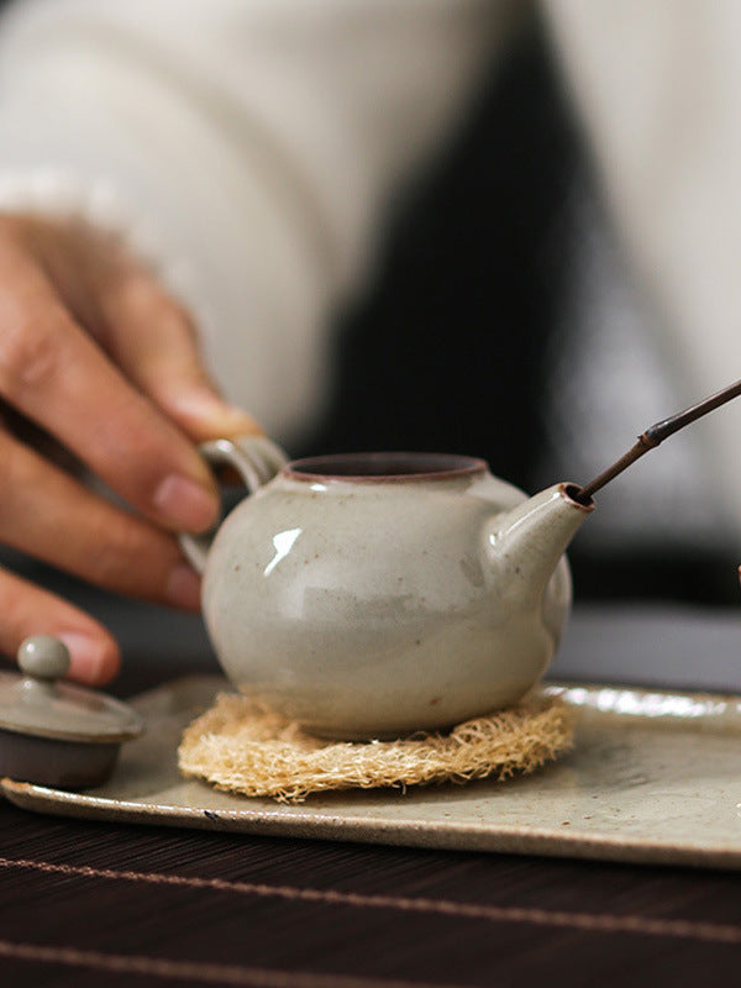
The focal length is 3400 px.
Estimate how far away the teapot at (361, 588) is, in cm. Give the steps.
Edge pixels: (182, 539), (572, 537)
Physical span ≈ 8.4 cm
Apparent span = √((572 - 182)² + (539 - 537)²) = 390 px
Distance from the camera = focal length × physical span / apparent span = 3400 × 8.4 / 390 = 73.2 cm
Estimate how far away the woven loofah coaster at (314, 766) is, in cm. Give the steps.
Edge pixels: (177, 749), (571, 746)
Physical span ≈ 8.5 cm
Apparent span = √((571 - 177)² + (749 - 746)²) = 394 px
Distance from the camera = focal length × physical span / apparent span = 3400 × 8.5 / 394 = 73.4 cm
